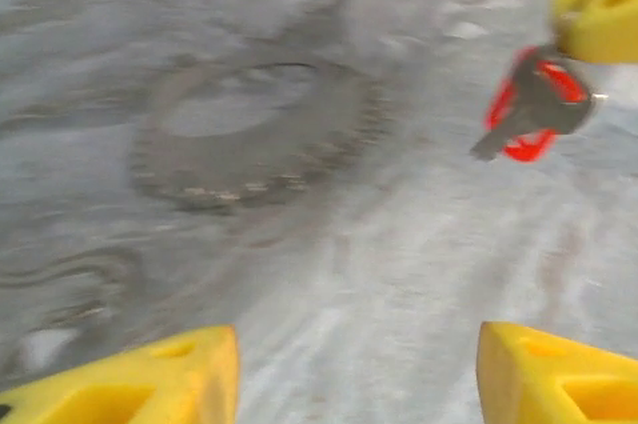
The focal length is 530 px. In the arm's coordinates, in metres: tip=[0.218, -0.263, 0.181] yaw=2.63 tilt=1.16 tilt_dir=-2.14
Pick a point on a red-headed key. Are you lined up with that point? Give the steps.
Red-headed key: pixel (531, 103)
Where the gripper would land if lowered straight down: below the image
Error right in the image ~ 0.052 m
Error up in the image ~ 0.076 m
Image right, in the arm's axes = (cos(yaw), sin(yaw)) = (cos(2.63), sin(2.63)) = (-0.872, 0.490)
Image up, in the arm's axes = (-sin(yaw), cos(yaw)) = (-0.490, -0.872)
Move = error right * image right + error up * image up = 0.052 * (-0.872, 0.490) + 0.076 * (-0.490, -0.872) = (-0.083, -0.041) m
Target = tip + move = (0.218, -0.263) + (-0.083, -0.041) = (0.135, -0.304) m
Length of the move = sqrt((-0.083)**2 + (-0.041)**2) = 0.093 m
Lined up (within 0.02 m)? 0.093 >= 0.02, so no
